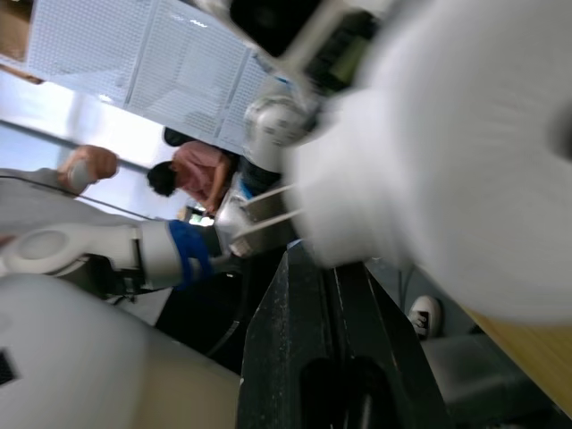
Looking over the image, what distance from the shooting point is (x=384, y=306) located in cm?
6.7

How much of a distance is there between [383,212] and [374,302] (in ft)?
0.058

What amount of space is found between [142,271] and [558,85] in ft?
1.107

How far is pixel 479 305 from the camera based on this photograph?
0.204 ft

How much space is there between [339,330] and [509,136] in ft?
0.142

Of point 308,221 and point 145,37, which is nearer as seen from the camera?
point 308,221

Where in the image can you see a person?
(192, 180)

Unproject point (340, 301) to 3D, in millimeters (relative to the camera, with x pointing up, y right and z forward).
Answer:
(-17, 10, 66)

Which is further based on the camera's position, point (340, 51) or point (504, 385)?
point (504, 385)

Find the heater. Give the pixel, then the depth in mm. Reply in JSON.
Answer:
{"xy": [466, 180], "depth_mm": 57}

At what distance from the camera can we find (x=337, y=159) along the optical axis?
2.70 inches

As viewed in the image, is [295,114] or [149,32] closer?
[295,114]

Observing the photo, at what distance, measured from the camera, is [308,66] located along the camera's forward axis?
0.159 metres

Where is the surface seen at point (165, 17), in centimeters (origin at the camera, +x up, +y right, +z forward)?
(70.9, -43.5, 122.1)

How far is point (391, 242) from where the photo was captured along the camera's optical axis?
68 mm

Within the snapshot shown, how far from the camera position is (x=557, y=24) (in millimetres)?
50

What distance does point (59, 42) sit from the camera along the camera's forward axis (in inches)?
47.94

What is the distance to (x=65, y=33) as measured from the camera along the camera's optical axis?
120.6cm

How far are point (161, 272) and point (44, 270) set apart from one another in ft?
0.315
